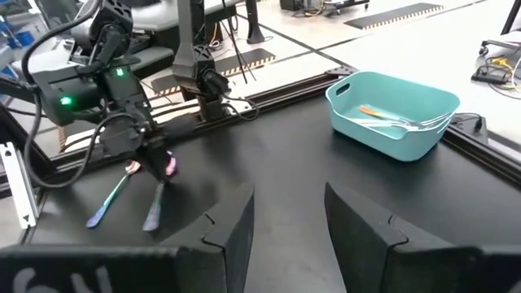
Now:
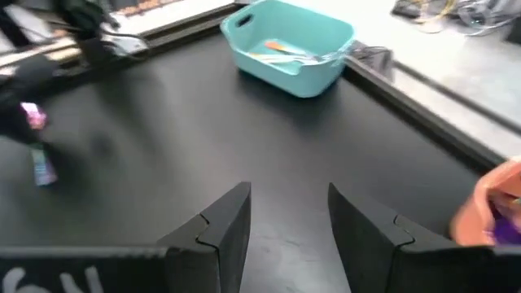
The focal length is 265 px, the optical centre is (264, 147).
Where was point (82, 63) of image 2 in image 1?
[202, 120]
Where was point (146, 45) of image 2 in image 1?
[252, 107]
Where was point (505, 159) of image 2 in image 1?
out of view
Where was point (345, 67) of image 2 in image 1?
[445, 133]
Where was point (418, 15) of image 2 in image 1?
[505, 81]
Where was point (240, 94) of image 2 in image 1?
[337, 153]
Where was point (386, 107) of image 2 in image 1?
[499, 178]
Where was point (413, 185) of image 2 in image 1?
out of view
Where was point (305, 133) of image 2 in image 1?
[408, 197]
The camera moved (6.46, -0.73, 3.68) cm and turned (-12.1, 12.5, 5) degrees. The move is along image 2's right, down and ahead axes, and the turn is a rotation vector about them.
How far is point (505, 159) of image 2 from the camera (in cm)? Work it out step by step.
In image 1: out of view, so can't triangulate
Depth ≈ 33.5 cm
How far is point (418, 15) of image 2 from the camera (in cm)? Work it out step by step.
In image 1: (505, 81)
Lens distortion: small
With the camera's turn undone = (505, 81) rotated by (12.1, -12.5, -5) degrees = (421, 15)
Parallax in x = 421 - 418 = 3 px, too small to triangulate
Depth ≈ 228.4 cm
